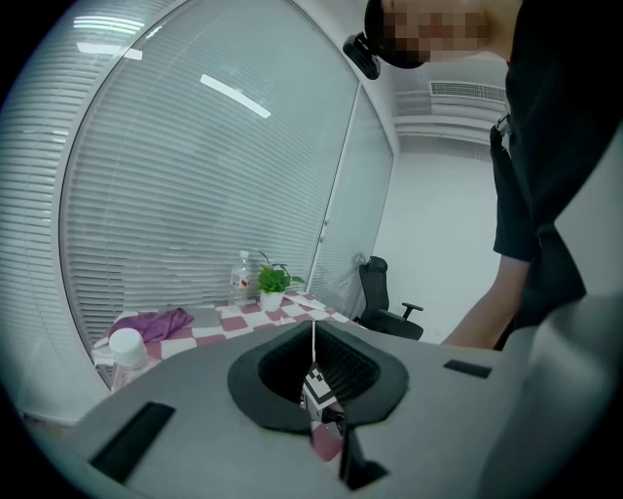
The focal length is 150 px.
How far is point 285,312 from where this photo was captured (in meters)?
0.59

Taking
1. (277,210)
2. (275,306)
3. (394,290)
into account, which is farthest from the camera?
(394,290)

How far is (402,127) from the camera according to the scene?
1.49 m

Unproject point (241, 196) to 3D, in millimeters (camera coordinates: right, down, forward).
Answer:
(-262, -193, 502)

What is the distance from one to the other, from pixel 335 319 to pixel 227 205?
2.136ft

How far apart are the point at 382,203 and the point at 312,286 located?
4.506ft

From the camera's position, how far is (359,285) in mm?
1774

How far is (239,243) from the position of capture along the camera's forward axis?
546mm

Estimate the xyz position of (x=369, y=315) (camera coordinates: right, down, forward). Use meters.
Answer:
(0.582, 0.685, 1.361)

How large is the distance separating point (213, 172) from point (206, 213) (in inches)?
5.50

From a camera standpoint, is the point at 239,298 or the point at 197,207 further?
the point at 239,298

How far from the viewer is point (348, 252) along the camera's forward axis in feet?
4.22

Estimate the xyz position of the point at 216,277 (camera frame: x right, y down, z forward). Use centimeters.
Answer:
(-36.5, 11.3, 50.0)

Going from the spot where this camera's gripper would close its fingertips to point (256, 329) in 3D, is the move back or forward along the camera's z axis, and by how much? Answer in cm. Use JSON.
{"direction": "forward", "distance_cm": 32.7}

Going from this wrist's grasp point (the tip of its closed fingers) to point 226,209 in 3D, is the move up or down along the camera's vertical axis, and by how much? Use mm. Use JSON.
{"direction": "up", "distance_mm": 193}

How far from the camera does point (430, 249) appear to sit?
146.4 cm

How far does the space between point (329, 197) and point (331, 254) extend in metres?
0.41

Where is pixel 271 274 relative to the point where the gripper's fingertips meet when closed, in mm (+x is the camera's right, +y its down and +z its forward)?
(-172, 53, 461)

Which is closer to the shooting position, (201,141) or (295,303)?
(201,141)

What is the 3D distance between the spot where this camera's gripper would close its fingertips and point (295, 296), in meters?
0.69

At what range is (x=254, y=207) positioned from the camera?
1.811ft

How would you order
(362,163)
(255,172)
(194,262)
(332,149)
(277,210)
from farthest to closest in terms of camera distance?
1. (362,163)
2. (332,149)
3. (277,210)
4. (255,172)
5. (194,262)

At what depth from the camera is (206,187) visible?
1.325ft

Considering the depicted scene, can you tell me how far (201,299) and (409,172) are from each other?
94.84 inches

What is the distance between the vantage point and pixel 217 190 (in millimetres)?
433

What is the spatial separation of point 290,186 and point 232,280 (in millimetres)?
472
